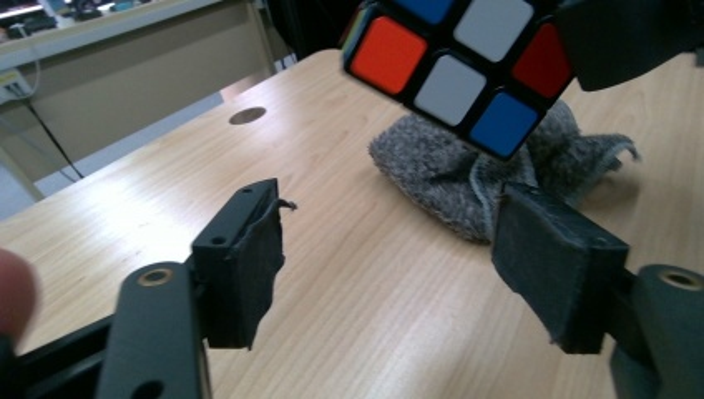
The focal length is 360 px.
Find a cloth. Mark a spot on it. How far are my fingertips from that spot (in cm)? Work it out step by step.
Where the fingertips would meet: pixel (384, 220), depth ≈ 11.2 cm
Cloth: pixel (464, 175), depth ≈ 22.9 cm
Forward = object depth - fingertip depth = 22.9 - 11.2 = 11.7 cm
Right of the fingertips ≈ 6.2 cm
Down from the fingertips ≈ -2.1 cm
Total distance = sqrt(forward^2 + right^2 + down^2) = sqrt(11.7^2 + 6.2^2 + (-2.1)^2) = 13.4 cm
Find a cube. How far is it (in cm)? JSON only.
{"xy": [460, 64], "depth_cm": 13.6}
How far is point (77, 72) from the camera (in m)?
1.268
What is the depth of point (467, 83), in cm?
13.9
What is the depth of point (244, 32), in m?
1.741
